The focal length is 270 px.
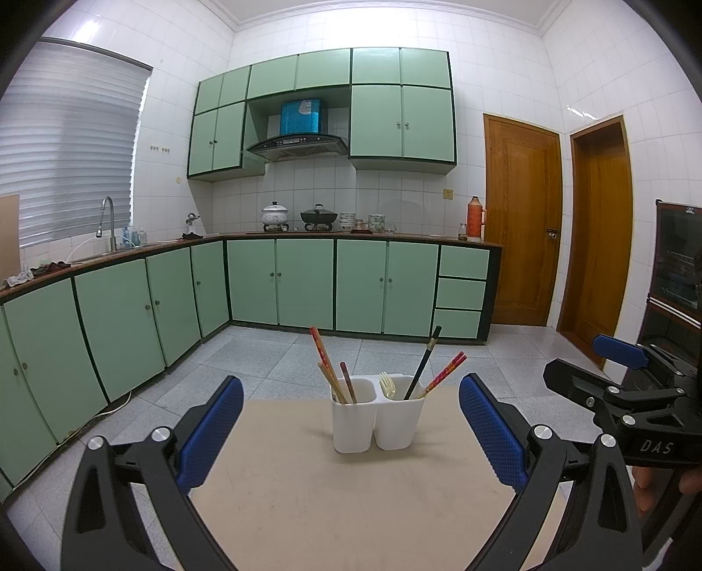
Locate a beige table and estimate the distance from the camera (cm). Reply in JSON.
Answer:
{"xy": [351, 505], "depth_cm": 30.8}

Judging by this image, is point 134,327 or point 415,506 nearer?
point 415,506

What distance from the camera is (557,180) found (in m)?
1.864

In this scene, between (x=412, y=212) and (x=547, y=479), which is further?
(x=412, y=212)

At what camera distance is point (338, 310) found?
2.020m

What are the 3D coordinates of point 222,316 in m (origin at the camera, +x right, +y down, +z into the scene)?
(-1.070, 0.150, 2.068)

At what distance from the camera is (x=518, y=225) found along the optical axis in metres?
2.083

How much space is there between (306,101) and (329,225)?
1.133 metres

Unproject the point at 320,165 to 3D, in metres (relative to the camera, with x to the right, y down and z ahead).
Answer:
(-0.280, -1.213, 2.229)

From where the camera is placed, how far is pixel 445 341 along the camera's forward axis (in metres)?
1.954

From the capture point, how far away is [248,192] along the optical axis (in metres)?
2.393

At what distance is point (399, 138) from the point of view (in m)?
1.672

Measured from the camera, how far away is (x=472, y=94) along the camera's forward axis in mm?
1778

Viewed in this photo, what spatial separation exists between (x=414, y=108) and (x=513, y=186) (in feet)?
3.821

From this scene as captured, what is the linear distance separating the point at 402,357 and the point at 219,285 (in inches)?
59.94

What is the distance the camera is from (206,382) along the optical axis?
1.367 m

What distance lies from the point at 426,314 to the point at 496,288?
566 millimetres

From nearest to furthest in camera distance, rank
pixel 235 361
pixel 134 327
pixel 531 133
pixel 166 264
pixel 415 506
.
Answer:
pixel 415 506 < pixel 134 327 < pixel 166 264 < pixel 235 361 < pixel 531 133
